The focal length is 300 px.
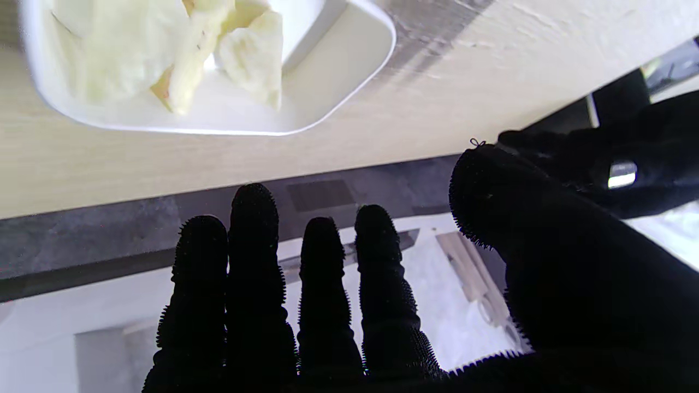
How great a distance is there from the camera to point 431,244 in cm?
60.8

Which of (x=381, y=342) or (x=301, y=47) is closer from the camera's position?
(x=381, y=342)

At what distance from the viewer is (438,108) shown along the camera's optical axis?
44.5 cm

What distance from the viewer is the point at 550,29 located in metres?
0.33

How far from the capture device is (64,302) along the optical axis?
0.29 m

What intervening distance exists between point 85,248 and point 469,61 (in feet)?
1.56

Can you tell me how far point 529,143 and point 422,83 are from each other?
0.14 m

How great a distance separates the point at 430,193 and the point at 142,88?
61.0 centimetres

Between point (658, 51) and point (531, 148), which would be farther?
point (658, 51)

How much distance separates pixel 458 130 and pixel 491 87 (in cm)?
16.1

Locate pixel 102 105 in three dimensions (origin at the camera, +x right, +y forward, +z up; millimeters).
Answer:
(-119, 149, 47)

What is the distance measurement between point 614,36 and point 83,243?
2.425 ft

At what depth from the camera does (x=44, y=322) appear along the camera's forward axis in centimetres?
27.5

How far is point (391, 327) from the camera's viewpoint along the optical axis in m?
0.10

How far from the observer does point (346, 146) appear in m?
0.47

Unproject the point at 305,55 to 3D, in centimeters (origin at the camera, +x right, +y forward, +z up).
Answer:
(-2.5, 22.3, 10.7)

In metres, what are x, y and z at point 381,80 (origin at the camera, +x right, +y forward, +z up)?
(0.044, 0.312, 0.124)

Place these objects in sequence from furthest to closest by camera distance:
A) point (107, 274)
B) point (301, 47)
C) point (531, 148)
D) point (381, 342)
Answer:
1. point (107, 274)
2. point (531, 148)
3. point (301, 47)
4. point (381, 342)

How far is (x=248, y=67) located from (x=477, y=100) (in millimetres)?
391

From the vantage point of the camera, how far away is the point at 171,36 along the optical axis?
0.476 feet

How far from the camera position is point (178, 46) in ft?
0.51

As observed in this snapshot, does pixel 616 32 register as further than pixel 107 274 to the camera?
Yes

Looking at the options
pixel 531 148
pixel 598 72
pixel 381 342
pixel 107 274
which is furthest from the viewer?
pixel 598 72
